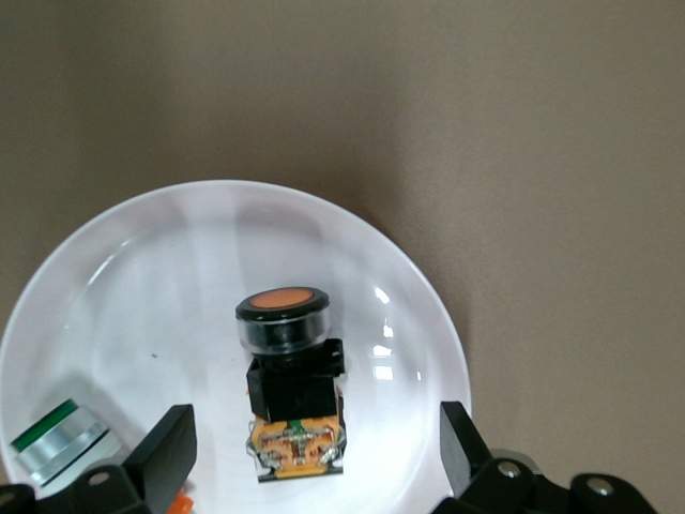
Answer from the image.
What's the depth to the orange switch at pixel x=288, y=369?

From where the picture was taken, the orange switch at pixel x=288, y=369 is about 5.9 inches away.

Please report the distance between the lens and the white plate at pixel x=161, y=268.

From where the picture was taken, the white plate at pixel x=161, y=268 is about 6.6 inches away.

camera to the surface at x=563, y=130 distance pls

Relative to the camera, the surface at x=563, y=130 sits at a depth of 6.5 inches.

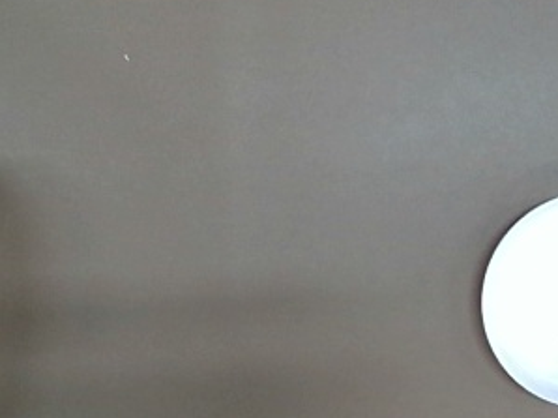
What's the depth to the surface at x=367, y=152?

From where the picture was taken, the surface at x=367, y=152 is about 24.4 inches away.

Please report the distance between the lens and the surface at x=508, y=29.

From where the picture was taken, the surface at x=508, y=29 is about 23.8 inches away.

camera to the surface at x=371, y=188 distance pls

Relative to the camera, the surface at x=371, y=188 sits at a depth of 24.4 inches.

